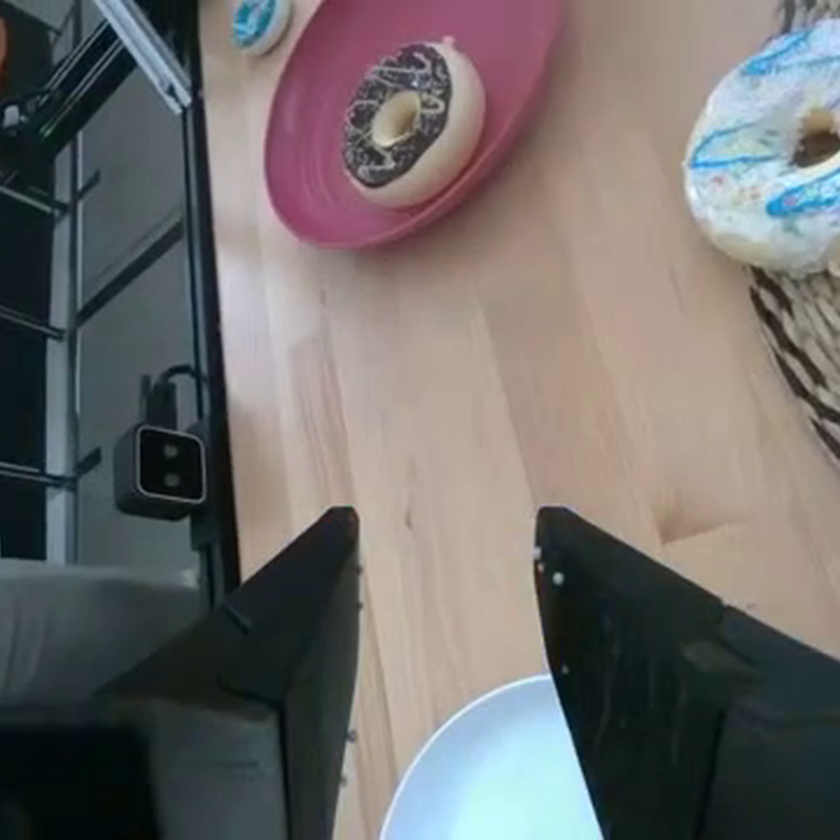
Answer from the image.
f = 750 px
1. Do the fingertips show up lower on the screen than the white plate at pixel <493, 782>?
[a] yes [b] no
b
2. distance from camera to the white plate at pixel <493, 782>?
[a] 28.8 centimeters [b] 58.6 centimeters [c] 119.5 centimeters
a
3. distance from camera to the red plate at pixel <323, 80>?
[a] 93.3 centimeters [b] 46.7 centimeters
b
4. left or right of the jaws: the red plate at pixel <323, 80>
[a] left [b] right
a
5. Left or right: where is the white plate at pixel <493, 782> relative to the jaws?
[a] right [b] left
a
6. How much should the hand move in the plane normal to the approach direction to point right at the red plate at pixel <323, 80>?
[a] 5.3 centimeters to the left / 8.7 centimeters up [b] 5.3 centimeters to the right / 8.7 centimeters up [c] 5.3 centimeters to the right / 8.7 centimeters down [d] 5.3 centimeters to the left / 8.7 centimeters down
a
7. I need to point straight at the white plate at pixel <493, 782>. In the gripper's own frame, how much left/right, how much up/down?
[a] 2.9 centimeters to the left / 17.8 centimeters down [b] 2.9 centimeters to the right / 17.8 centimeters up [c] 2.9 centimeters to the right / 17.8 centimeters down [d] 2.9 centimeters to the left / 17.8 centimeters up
c
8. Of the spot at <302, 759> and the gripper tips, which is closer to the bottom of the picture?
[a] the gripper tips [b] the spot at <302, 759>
b
